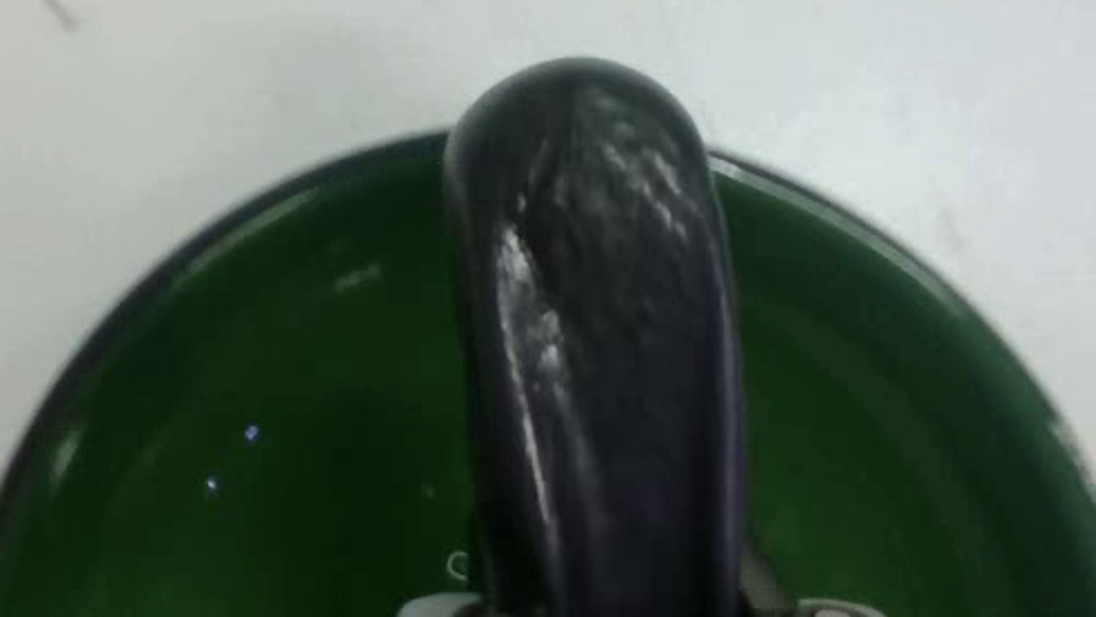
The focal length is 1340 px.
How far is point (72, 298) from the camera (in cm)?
29.8
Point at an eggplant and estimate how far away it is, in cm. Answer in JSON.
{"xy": [604, 409], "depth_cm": 15.5}
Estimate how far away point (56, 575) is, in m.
0.263
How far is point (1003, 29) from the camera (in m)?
0.311
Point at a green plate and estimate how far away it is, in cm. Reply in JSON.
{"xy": [231, 544], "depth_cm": 28.1}
